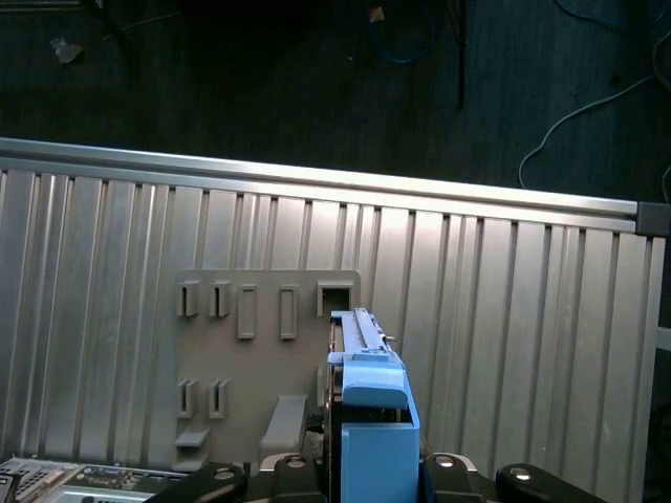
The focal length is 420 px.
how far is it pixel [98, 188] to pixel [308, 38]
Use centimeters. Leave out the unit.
104.2
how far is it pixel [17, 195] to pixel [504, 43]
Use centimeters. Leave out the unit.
135.3
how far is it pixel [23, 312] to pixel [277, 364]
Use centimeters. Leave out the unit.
30.1
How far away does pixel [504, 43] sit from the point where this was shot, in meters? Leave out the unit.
1.289
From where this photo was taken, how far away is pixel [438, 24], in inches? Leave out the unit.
50.9
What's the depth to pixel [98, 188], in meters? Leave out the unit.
0.476
